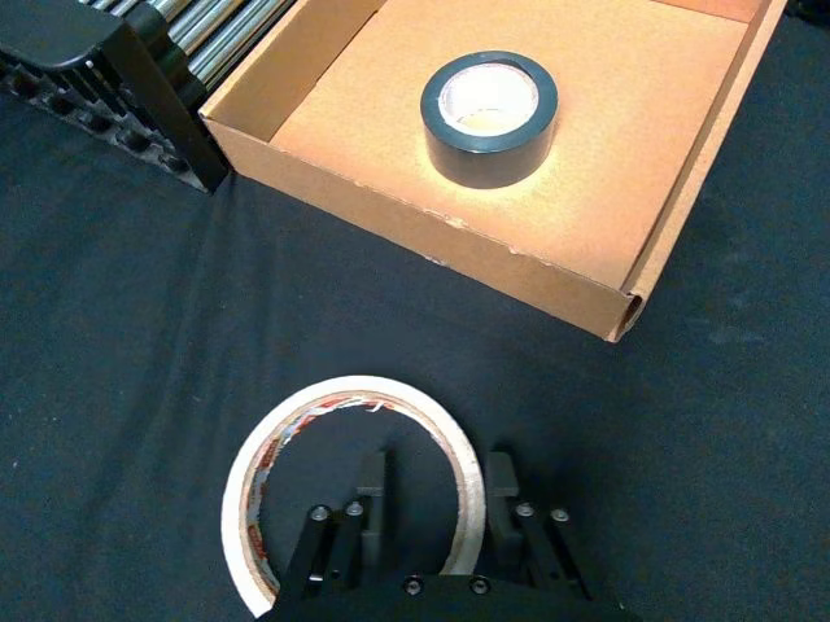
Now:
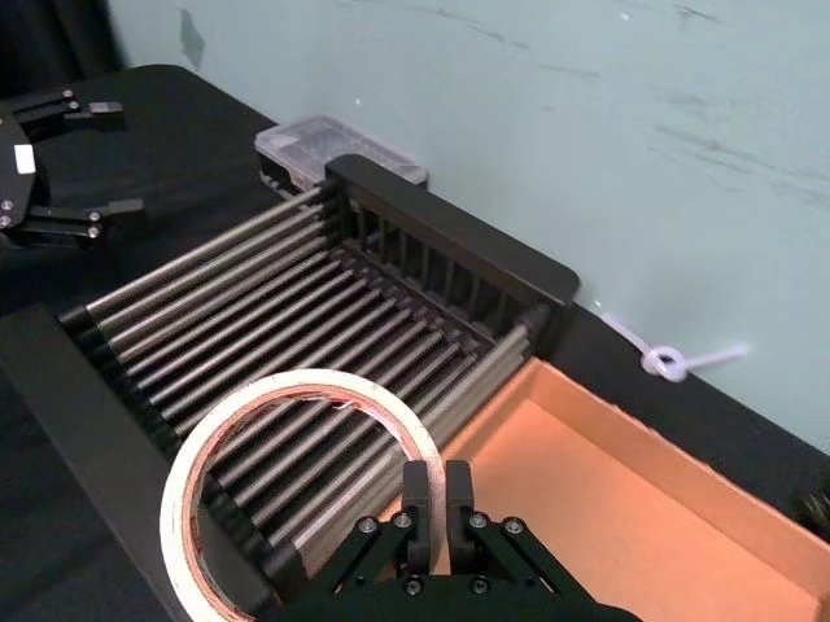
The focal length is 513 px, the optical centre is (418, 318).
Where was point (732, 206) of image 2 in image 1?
out of view
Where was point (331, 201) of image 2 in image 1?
out of view
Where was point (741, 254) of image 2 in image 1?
out of view
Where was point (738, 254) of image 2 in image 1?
out of view
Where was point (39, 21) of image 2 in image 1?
out of view
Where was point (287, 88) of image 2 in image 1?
out of view
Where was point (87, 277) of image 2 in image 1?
out of view
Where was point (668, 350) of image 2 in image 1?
out of view
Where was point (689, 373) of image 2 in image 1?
out of view
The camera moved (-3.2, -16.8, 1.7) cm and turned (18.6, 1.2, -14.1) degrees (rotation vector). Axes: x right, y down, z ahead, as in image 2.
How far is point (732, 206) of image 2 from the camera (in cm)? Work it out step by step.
Match in image 1: out of view, so can't triangulate
Depth ~ 29.5 cm
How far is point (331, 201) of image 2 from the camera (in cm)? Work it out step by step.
Match in image 1: out of view, so can't triangulate
Depth ~ 40.2 cm
